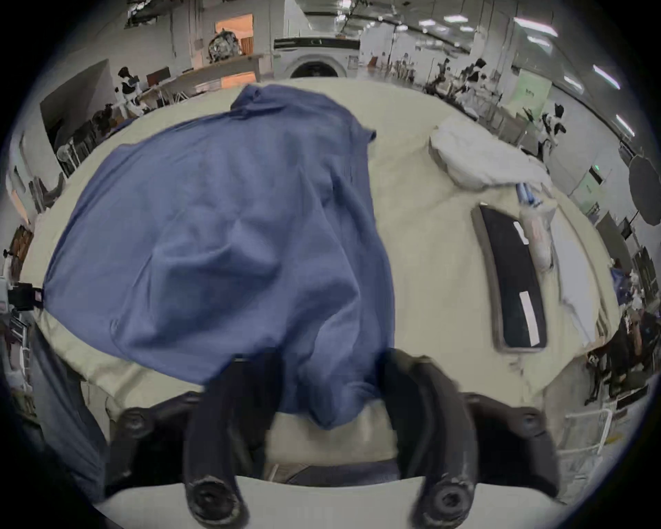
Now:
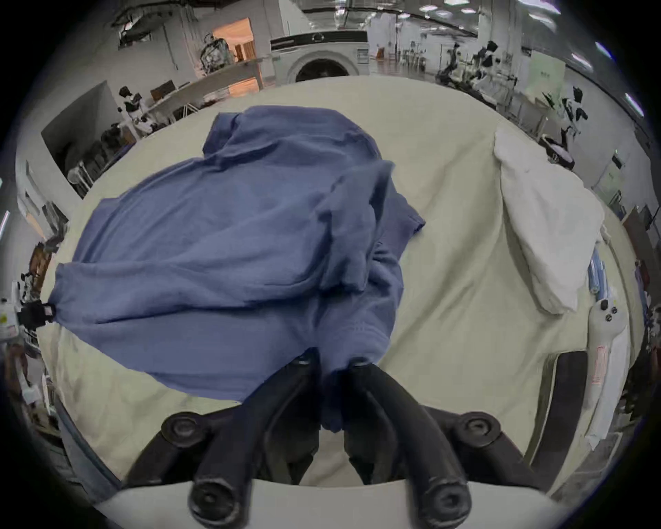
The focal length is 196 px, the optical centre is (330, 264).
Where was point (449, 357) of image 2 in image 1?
[387, 182]
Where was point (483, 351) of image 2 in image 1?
[411, 185]
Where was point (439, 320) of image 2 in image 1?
[379, 168]
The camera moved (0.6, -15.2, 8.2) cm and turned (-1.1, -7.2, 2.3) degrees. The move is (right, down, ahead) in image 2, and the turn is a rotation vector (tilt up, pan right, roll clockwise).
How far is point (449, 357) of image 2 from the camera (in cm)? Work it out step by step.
Same point in image 1: (387, 182)
Lens distortion: too large to triangulate
Estimated depth: about 9.9 cm
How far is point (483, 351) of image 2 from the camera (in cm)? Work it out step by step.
Same point in image 1: (411, 185)
Lens distortion: too large to triangulate
Estimated depth: about 9.7 cm
